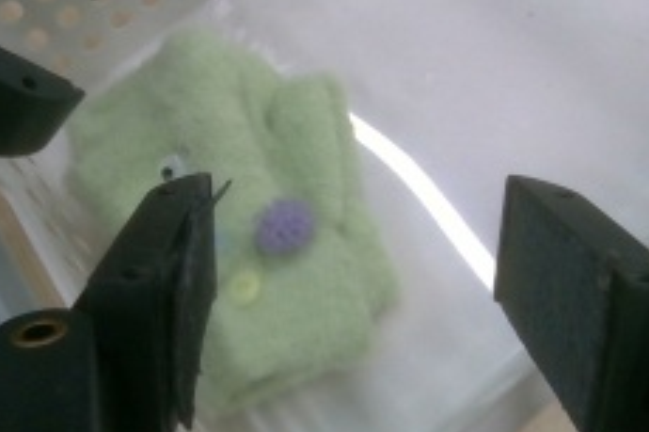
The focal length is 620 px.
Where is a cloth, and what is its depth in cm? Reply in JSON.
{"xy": [269, 221], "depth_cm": 17.0}
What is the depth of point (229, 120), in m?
0.176
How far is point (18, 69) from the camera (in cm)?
12.7
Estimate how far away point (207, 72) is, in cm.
18.2
